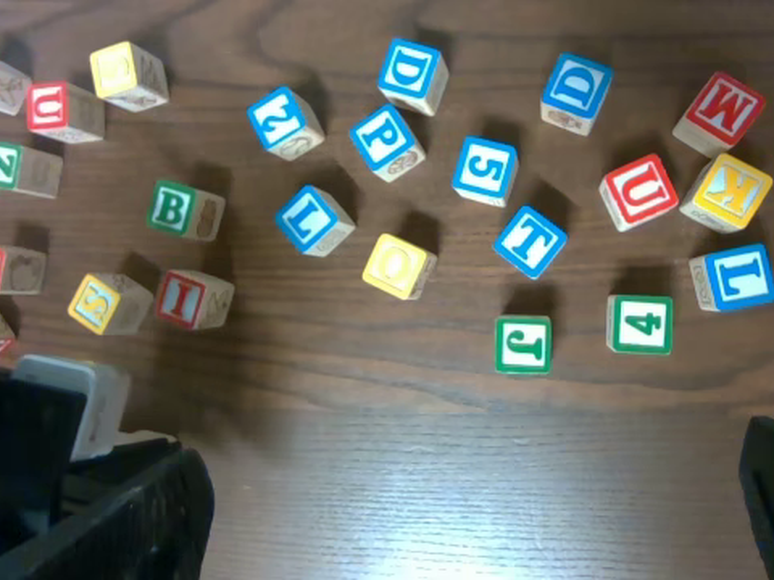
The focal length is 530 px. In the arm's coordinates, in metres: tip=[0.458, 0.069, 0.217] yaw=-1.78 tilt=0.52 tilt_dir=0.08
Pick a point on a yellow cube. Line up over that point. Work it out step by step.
Yellow cube: at (732, 184)
Spot straight below the gripper: (516, 375)
Gap right in the image ≈ 0.112 m
Gap up in the image ≈ 0.100 m
Image right, in the arm's axes = (cos(yaw), sin(yaw)) = (cos(-1.78), sin(-1.78)) = (-0.208, -0.978)
Image up, in the arm's axes = (-sin(yaw), cos(yaw)) = (0.978, -0.208)
Move = gap right · image right + gap up · image up = 0.112 · (-0.208, -0.978) + 0.100 · (0.978, -0.208) = (0.075, -0.130) m
Goal = tip + move = (0.458, 0.069) + (0.075, -0.130) = (0.533, -0.061) m
Distance to move = √(0.075² + (-0.130)²) = 0.150 m
Lined up already (within 0.02 m)? 0.150 ≥ 0.02, so no
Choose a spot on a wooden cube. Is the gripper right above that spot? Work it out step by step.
Wooden cube: at (110, 306)
Spot straight below the gripper: (516, 375)
Gap right in the image ≈ -0.254 m
Gap up in the image ≈ 0.036 m
Image right, in the arm's axes = (cos(yaw), sin(yaw)) = (cos(-1.78), sin(-1.78)) = (-0.208, -0.978)
Image up, in the arm's axes = (-sin(yaw), cos(yaw)) = (0.978, -0.208)
Move = gap right · image right + gap up · image up = -0.254 · (-0.208, -0.978) + 0.036 · (0.978, -0.208) = (0.088, 0.241) m
Goal = tip + move = (0.458, 0.069) + (0.088, 0.241) = (0.546, 0.310) m
Distance to move = √(0.088² + 0.241²) = 0.257 m
Lined up (within 0.02 m)? 0.257 ≥ 0.02, so no
